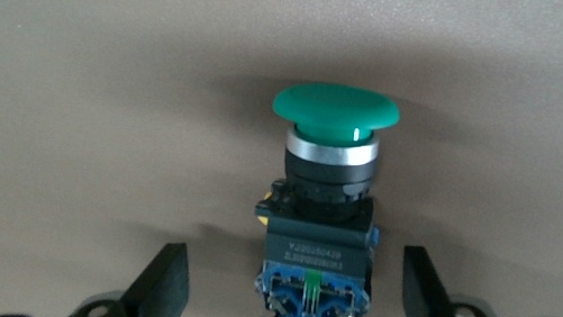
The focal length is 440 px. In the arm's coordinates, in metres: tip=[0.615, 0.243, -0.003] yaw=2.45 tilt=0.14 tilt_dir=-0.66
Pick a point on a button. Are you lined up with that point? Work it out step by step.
Button: at (335, 115)
Where the gripper would land: (298, 262)
Gap right in the picture ~ 0.017 m
Gap up in the picture ~ 0.061 m
Picture right, in the arm's axes = (cos(yaw), sin(yaw)) = (cos(2.45), sin(2.45)) = (-0.770, 0.638)
Picture up, in the arm's axes = (-sin(yaw), cos(yaw)) = (-0.638, -0.770)
Move = gap right * picture right + gap up * picture up = 0.017 * (-0.770, 0.638) + 0.061 * (-0.638, -0.770) = (-0.052, -0.036) m
New position = tip + move = (0.615, 0.243) + (-0.052, -0.036) = (0.563, 0.207) m
Length of the move = sqrt((-0.052)**2 + (-0.036)**2) = 0.063 m
Lined up (within 0.02 m)? 0.063 >= 0.02, so no
